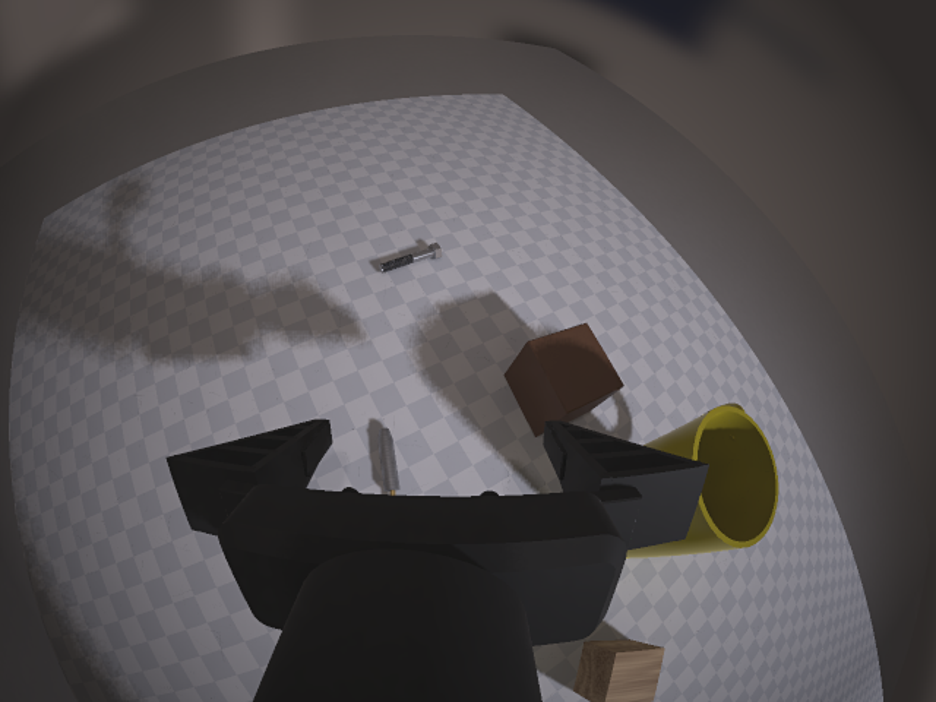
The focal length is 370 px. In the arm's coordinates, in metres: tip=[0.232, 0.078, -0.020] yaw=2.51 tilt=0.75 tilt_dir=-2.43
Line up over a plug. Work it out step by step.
Plug: pixel (388, 461)
Spot straight below the gripper: (418, 468)
Gap right in the picture ≈ -0.018 m
Gap up in the picture ≈ 0.001 m
Picture right, in the arm's axes = (cos(yaw), sin(yaw)) = (cos(2.51), sin(2.51)) = (-0.807, 0.590)
Picture up, in the arm's axes = (-sin(yaw), cos(yaw)) = (-0.590, -0.807)
Move = gap right · picture right + gap up · picture up = -0.018 · (-0.807, 0.590) + 0.001 · (-0.590, -0.807) = (0.014, -0.011) m
Goal = tip + move = (0.232, 0.078) + (0.014, -0.011) = (0.246, 0.067) m
Distance to move = √(0.014² + (-0.011)²) = 0.018 m
Lined up before the move (within 0.02 m)? 0.018 < 0.02, so yes
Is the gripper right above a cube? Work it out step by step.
Cube: pixel (562, 376)
Spot straight below the gripper: (418, 468)
Gap right in the picture ≈ 0.078 m
Gap up in the picture ≈ 0.046 m
Picture right, in the arm's axes = (cos(yaw), sin(yaw)) = (cos(2.51), sin(2.51)) = (-0.807, 0.590)
Picture up, in the arm's axes = (-sin(yaw), cos(yaw)) = (-0.590, -0.807)
Move = gap right · picture right + gap up · picture up = 0.078 · (-0.807, 0.590) + 0.046 · (-0.590, -0.807) = (-0.090, 0.009) m
Goal = tip + move = (0.232, 0.078) + (-0.090, 0.009) = (0.142, 0.087) m
Distance to move = √((-0.090)² + 0.009²) = 0.090 m
Lined up (within 0.02 m)? 0.090 ≥ 0.02, so no
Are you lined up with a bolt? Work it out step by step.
Bolt: pixel (413, 259)
Spot straight below the gripper: (418, 468)
Gap right in the picture ≈ -0.012 m
Gap up in the picture ≈ 0.159 m
Picture right, in the arm's axes = (cos(yaw), sin(yaw)) = (cos(2.51), sin(2.51)) = (-0.807, 0.590)
Picture up, in the arm's axes = (-sin(yaw), cos(yaw)) = (-0.590, -0.807)
Move = gap right · picture right + gap up · picture up = -0.012 · (-0.807, 0.590) + 0.159 · (-0.590, -0.807) = (-0.084, -0.135) m
Goal = tip + move = (0.232, 0.078) + (-0.084, -0.135) = (0.148, -0.057) m
Distance to move = √((-0.084)² + (-0.135)²) = 0.159 m
Lined up (within 0.02 m)? 0.159 ≥ 0.02, so no
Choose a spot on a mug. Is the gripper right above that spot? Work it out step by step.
Mug: pixel (727, 484)
Spot straight below the gripper: (418, 468)
Gap right in the picture ≈ 0.175 m
Gap up in the picture ≈ -0.031 m
Picture right, in the arm's axes = (cos(yaw), sin(yaw)) = (cos(2.51), sin(2.51)) = (-0.807, 0.590)
Picture up, in the arm's axes = (-sin(yaw), cos(yaw)) = (-0.590, -0.807)
Move = gap right · picture right + gap up · picture up = 0.175 · (-0.807, 0.590) + (-0.031) · (-0.590, -0.807) = (-0.123, 0.128) m
Goal = tip + move = (0.232, 0.078) + (-0.123, 0.128) = (0.109, 0.206) m
Distance to move = √((-0.123)² + 0.128²) = 0.178 m
Lined up (within 0.02 m)? 0.178 ≥ 0.02, so no
